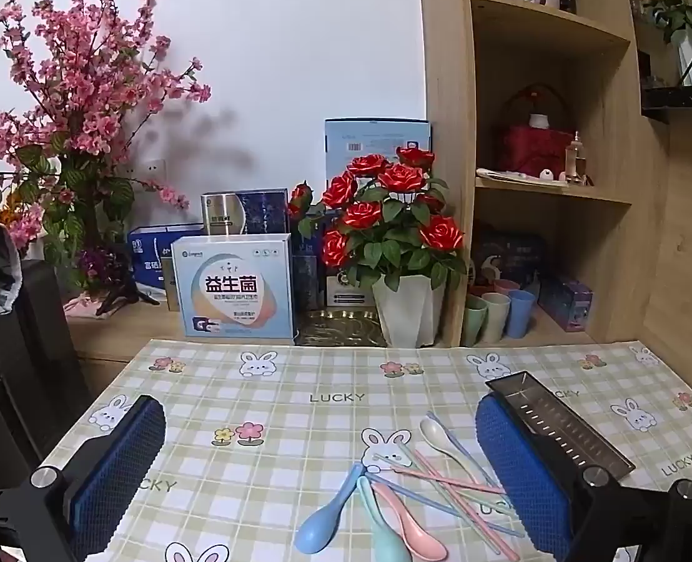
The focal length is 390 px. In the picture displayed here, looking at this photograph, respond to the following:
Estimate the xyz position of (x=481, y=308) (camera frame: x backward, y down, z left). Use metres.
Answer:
(-0.830, 0.062, -0.307)

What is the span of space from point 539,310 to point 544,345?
26.7cm

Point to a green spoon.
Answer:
[385,539]

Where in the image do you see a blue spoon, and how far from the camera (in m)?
(323, 524), 0.369 m

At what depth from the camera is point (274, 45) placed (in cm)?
91.4

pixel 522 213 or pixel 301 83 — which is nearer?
pixel 301 83

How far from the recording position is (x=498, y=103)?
90.9 cm

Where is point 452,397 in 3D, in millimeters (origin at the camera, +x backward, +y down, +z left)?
(-627, 200, -186)

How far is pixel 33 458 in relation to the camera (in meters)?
0.564

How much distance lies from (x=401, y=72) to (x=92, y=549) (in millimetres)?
1102

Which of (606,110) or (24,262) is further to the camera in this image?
(606,110)

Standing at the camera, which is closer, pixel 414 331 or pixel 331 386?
pixel 331 386

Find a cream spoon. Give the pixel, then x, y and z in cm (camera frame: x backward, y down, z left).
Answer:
(444, 439), at (-52.6, 23.5, -15.1)

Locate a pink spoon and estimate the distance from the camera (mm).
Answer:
(414, 526), 380 mm

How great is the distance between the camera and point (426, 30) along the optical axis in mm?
847

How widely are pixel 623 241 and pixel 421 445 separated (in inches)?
26.05

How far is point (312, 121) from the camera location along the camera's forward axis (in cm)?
99.0

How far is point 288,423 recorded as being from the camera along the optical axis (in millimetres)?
565

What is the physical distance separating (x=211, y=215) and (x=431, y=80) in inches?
25.85

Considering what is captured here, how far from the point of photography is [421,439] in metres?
0.529

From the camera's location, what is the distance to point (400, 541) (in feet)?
1.180
